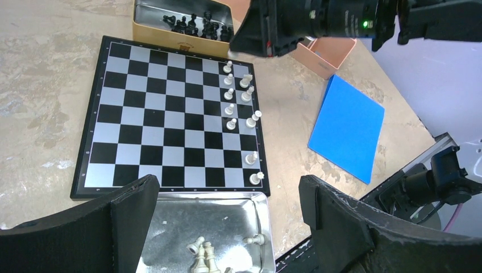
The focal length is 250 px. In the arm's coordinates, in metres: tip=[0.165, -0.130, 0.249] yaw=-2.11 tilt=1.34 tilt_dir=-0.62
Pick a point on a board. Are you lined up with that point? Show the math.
Board: pixel (156, 133)
Going straight down, the gripper lands at: (181, 231)
Offset right in the picture ≈ -0.057 m
Offset up in the picture ≈ 0.138 m
Picture right, in the arm's axes = (cos(yaw), sin(yaw)) = (cos(-2.11), sin(-2.11)) = (-0.513, -0.858)
Picture up, in the arm's axes = (-sin(yaw), cos(yaw)) = (0.858, -0.513)
Move = offset right * picture right + offset up * picture up = -0.057 * (-0.513, -0.858) + 0.138 * (0.858, -0.513) = (0.148, -0.022) m
New position = tip + move = (0.165, -0.130) + (0.148, -0.022) = (0.313, -0.152) m
Distance to move = sqrt(0.148^2 + (-0.022)^2) = 0.150 m
Lined up (within 0.02 m)? 0.150 >= 0.02, so no
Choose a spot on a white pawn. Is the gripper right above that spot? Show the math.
White pawn: pixel (246, 94)
Going straight down, the gripper lands at: (181, 231)
Offset right in the picture ≈ 0.087 m
Offset up in the picture ≈ 0.243 m
Picture right, in the arm's axes = (cos(yaw), sin(yaw)) = (cos(-2.11), sin(-2.11)) = (-0.513, -0.858)
Picture up, in the arm's axes = (-sin(yaw), cos(yaw)) = (0.858, -0.513)
Move = offset right * picture right + offset up * picture up = 0.087 * (-0.513, -0.858) + 0.243 * (0.858, -0.513) = (0.164, -0.199) m
New position = tip + move = (0.165, -0.130) + (0.164, -0.199) = (0.329, -0.329) m
Distance to move = sqrt(0.164^2 + (-0.199)^2) = 0.258 m
Lined up (within 0.02 m)? 0.258 >= 0.02, so no
